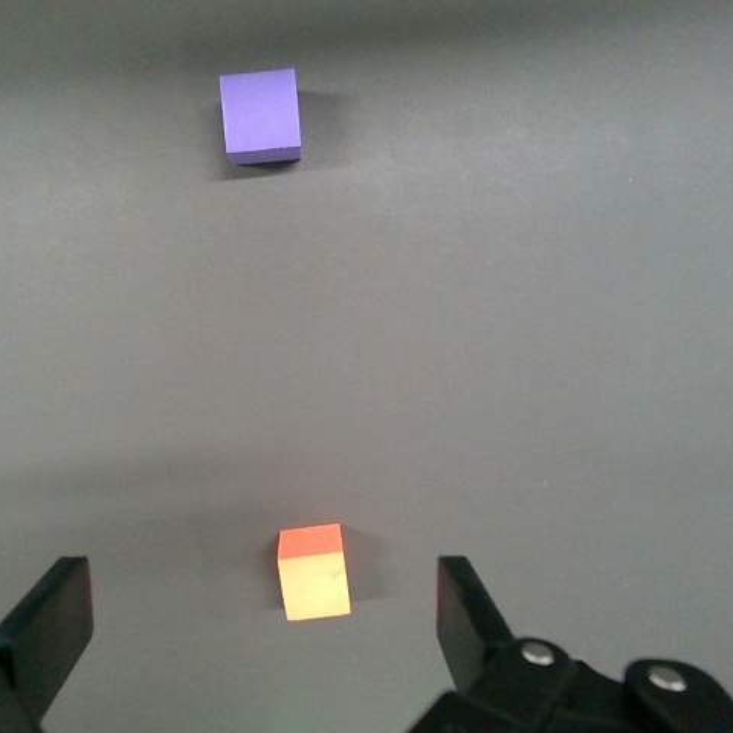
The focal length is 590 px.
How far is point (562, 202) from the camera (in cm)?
53.3
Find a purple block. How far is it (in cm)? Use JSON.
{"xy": [261, 118], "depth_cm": 47.3}
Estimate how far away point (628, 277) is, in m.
0.543
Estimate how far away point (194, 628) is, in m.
0.615
